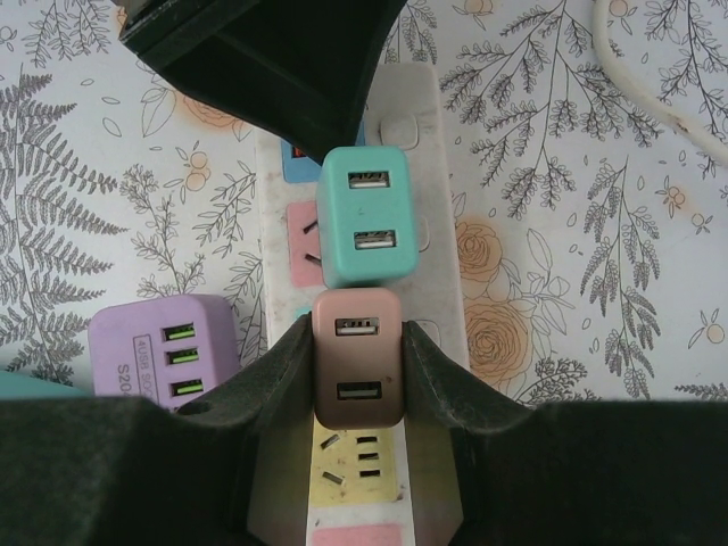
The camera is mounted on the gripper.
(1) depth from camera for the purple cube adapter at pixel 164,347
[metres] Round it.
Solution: 0.17 metres or so.
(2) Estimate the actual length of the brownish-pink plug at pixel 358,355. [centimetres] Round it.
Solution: My estimate is 4 centimetres.
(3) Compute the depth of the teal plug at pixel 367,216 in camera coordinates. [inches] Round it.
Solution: It's about 5 inches away.
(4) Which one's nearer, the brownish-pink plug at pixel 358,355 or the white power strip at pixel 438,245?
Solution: Should be the brownish-pink plug.
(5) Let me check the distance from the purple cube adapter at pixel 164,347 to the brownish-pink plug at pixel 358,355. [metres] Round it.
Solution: They're about 0.09 metres apart.
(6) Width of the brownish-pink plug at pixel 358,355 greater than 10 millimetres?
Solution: Yep
